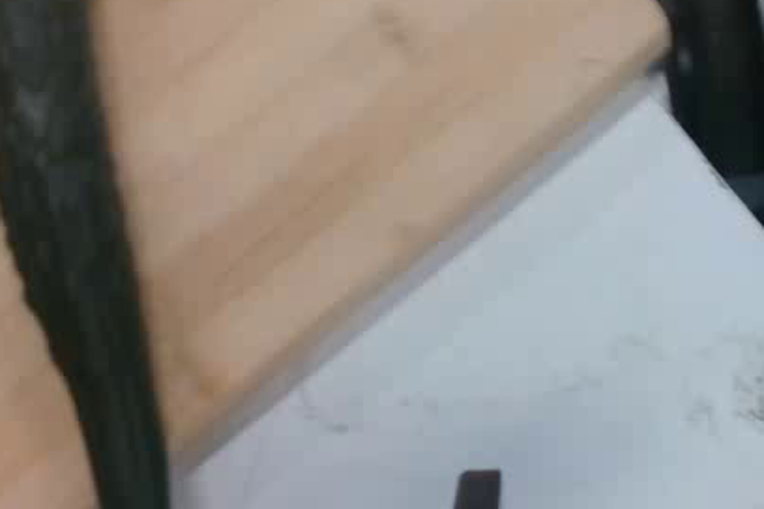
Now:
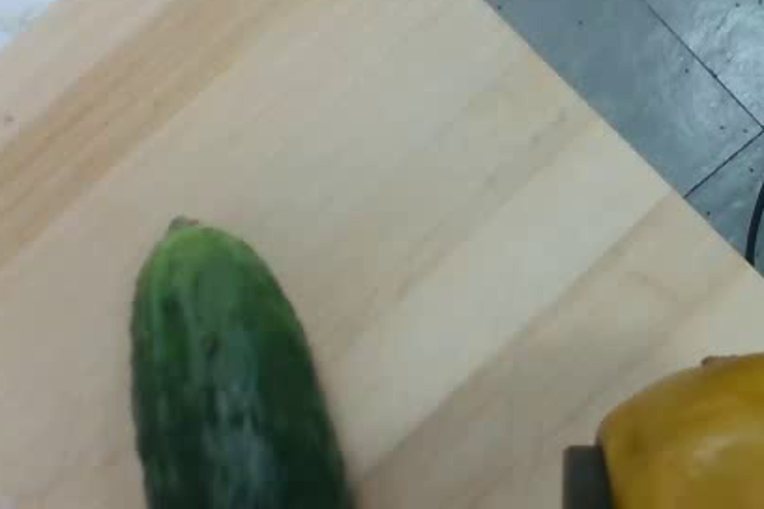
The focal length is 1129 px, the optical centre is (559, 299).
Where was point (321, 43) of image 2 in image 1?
out of view
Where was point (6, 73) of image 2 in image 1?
out of view
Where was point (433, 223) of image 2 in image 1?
out of view
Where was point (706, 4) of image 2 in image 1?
out of view
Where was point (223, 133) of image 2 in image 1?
out of view
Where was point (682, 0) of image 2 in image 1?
out of view
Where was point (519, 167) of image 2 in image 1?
out of view
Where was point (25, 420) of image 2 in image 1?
out of view
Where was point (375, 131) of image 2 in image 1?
out of view
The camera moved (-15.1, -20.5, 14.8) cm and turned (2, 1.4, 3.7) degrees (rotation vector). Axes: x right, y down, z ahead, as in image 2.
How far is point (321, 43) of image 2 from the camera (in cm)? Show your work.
Match in image 1: out of view, so can't triangulate
Estimated depth ≈ 27.5 cm
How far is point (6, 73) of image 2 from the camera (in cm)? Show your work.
Match in image 1: out of view, so can't triangulate
Estimated depth ≈ 28.0 cm
